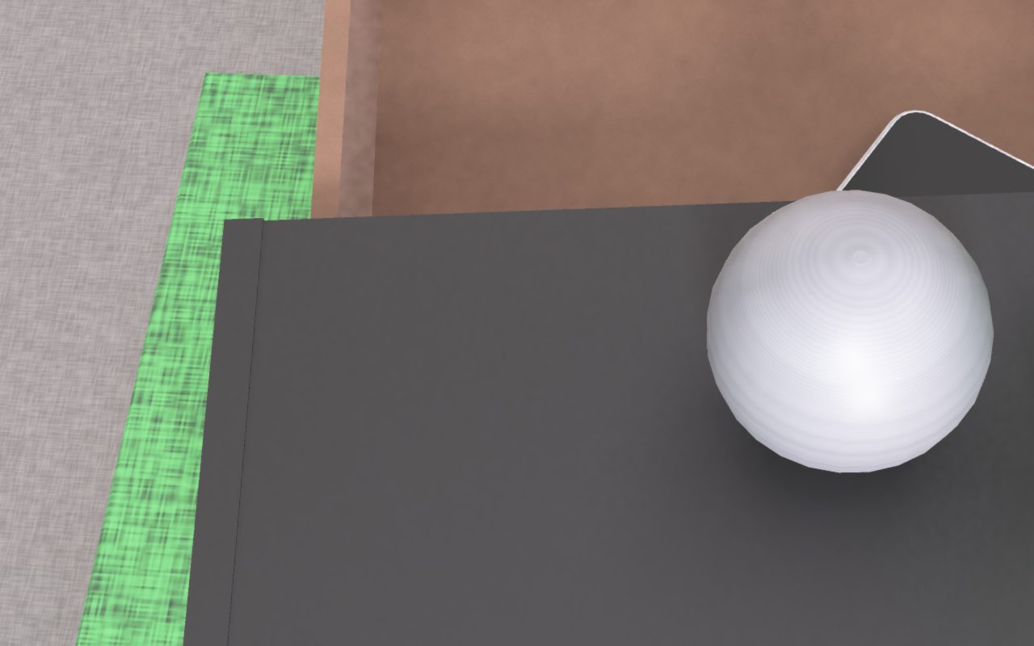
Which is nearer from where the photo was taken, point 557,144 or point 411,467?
point 411,467

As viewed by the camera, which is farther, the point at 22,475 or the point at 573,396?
the point at 22,475

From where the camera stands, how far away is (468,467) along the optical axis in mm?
461

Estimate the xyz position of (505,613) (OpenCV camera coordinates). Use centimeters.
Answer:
(-0.3, 7.0, 44.1)

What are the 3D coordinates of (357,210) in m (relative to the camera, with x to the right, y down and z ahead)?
(-0.050, -0.035, 0.573)

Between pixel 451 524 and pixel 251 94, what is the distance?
1.894ft

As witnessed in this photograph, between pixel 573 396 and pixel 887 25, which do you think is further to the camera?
pixel 887 25

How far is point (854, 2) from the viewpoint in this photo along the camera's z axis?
635mm

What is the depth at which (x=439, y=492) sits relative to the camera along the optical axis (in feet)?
1.504

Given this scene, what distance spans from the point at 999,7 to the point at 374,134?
21.8cm

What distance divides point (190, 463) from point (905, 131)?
421 millimetres

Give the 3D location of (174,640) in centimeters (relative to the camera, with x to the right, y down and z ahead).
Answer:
(-15.6, 14.5, 83.7)

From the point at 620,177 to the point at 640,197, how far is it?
10 mm

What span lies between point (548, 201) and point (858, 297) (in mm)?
213

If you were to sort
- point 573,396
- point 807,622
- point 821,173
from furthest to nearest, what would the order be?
point 821,173 > point 573,396 > point 807,622

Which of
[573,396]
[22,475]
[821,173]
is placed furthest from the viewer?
[22,475]

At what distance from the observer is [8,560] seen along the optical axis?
6.186ft

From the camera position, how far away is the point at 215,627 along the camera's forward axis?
444 millimetres

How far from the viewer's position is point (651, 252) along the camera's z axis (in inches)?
19.25

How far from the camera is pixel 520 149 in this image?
0.614 m

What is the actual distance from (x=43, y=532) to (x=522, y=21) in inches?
54.64

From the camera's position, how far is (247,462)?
18.36 inches

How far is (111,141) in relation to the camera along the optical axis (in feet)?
7.033
